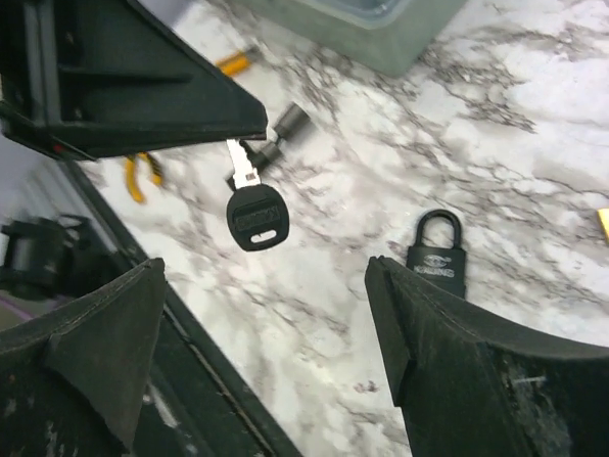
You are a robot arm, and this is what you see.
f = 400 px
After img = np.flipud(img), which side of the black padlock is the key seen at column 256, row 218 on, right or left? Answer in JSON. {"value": "left"}
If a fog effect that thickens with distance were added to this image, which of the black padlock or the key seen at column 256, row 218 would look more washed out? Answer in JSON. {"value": "the black padlock"}
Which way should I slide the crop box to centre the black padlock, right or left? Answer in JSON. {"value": "right"}
